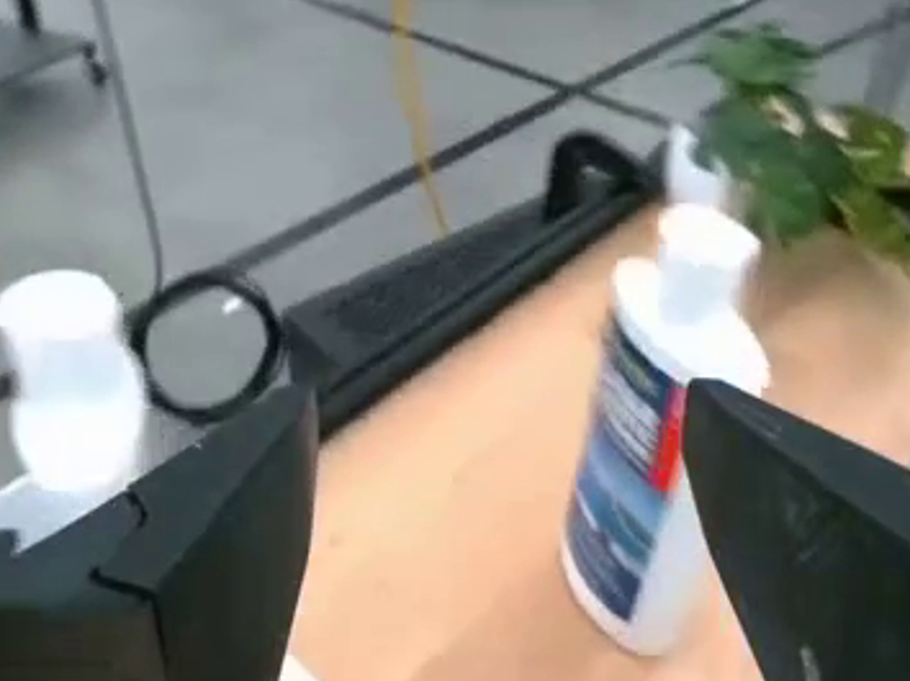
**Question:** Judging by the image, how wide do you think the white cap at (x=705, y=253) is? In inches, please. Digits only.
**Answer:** 1.0

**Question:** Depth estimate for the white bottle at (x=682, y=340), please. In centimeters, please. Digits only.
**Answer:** 25.2

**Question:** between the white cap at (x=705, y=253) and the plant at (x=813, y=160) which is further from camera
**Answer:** plant

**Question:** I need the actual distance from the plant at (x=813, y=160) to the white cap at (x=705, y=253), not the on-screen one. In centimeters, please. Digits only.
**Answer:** 29.2

